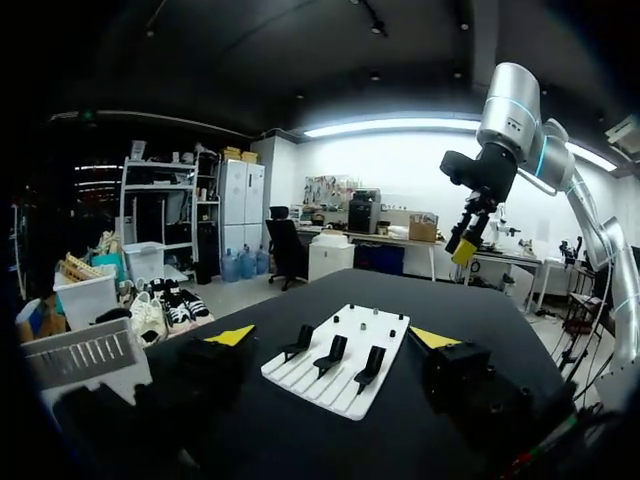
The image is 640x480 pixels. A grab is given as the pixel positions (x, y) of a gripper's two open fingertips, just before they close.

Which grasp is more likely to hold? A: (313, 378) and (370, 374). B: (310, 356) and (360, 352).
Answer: B

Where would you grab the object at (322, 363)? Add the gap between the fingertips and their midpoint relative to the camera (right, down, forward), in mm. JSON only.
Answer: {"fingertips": [[314, 353], [351, 370]], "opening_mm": 64, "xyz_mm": [-4, 160, 278]}

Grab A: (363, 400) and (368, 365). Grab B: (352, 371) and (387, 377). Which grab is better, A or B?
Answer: B

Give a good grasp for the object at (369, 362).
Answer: [[355, 371], [384, 380]]

